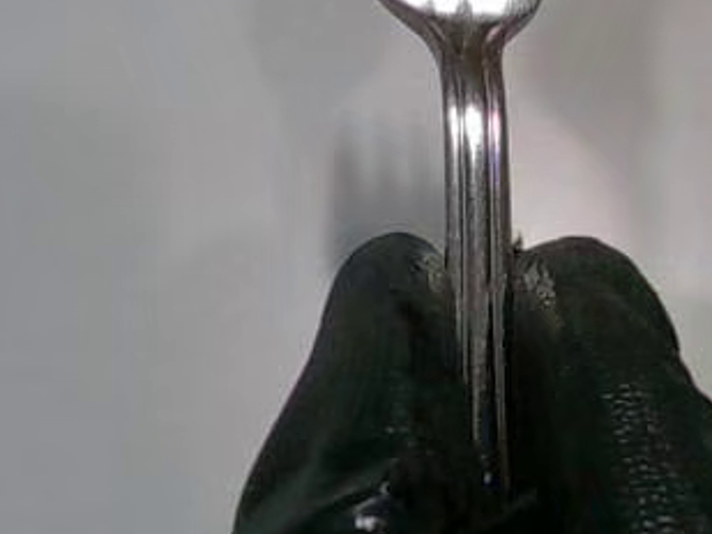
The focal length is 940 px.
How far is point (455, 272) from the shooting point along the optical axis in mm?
91

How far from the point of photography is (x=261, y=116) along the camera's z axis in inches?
6.38

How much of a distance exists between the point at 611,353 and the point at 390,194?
8.6 cm

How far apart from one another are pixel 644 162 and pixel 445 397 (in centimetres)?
9.1

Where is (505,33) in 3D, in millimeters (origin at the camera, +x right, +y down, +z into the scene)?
(17, -27, 105)

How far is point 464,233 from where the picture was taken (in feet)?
0.306

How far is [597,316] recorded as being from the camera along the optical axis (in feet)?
0.246

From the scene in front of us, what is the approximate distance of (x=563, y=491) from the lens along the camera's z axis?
0.217 feet

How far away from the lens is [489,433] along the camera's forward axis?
0.084 metres

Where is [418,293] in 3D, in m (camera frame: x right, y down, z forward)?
(0.005, 0.002, 0.080)

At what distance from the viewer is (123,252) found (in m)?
0.154

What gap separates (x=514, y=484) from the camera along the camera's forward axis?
8.0 cm

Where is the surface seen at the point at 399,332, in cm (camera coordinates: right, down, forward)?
(0.4, 0.5, 7.4)

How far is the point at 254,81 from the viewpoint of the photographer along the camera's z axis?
0.543 ft

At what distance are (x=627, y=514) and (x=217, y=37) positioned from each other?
132 millimetres

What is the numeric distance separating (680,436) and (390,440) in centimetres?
2.0
